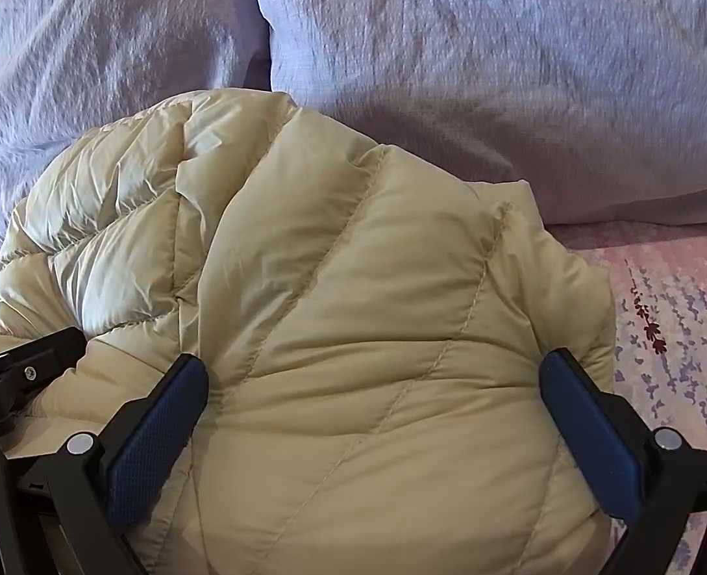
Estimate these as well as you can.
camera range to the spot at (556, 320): 106 millimetres
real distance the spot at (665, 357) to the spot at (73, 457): 238 millimetres
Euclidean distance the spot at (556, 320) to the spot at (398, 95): 148 millimetres
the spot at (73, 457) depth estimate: 65 millimetres
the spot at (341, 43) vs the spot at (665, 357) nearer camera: the spot at (665, 357)
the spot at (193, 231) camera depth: 130 millimetres
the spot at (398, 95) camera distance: 196 millimetres
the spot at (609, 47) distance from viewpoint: 149 millimetres
